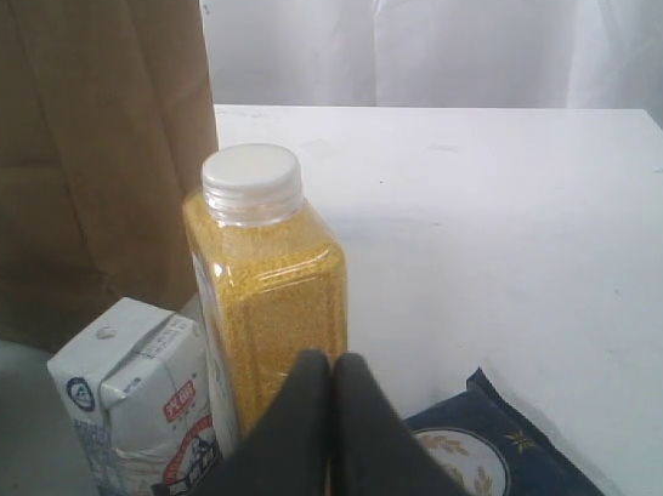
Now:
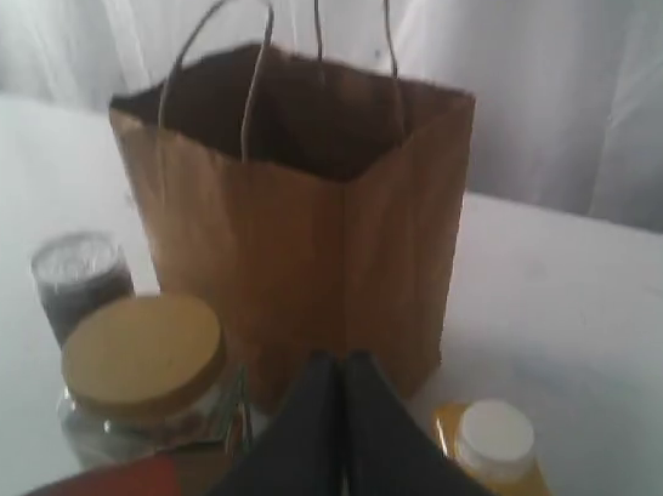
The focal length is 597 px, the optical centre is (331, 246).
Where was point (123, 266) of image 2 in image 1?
out of view
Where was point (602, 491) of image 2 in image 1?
[433, 304]
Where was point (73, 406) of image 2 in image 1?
out of view
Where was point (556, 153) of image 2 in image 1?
[334, 53]
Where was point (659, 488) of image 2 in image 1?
[488, 286]
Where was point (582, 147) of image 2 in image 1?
[356, 40]
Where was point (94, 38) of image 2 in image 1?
out of view
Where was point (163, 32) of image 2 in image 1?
out of view
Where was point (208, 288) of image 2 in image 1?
out of view
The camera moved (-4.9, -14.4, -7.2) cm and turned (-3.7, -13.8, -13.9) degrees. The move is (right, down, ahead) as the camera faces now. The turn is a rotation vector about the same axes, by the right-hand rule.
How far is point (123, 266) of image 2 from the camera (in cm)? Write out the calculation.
Match in image 1: out of view, so can't triangulate
Estimated depth ≈ 50.6 cm
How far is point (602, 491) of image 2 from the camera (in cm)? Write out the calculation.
Match in image 1: (433, 304)
Lens distortion: small
Without the rotation = (433, 304) rotated by (3.7, 13.8, 13.9) degrees = (574, 311)
Parallax in y = 311 - 491 = -180 px
Pixels from centre = 311 - 246 = 65 px
Depth = (focal length · move down - pixels from centre · move ahead) / parallax = (597 · (-14.4) - 65 · (-7.2)) / (-180) = (-8596.8 - (-468)) / (-180) = -8128.8 / (-180) = 45.2 cm
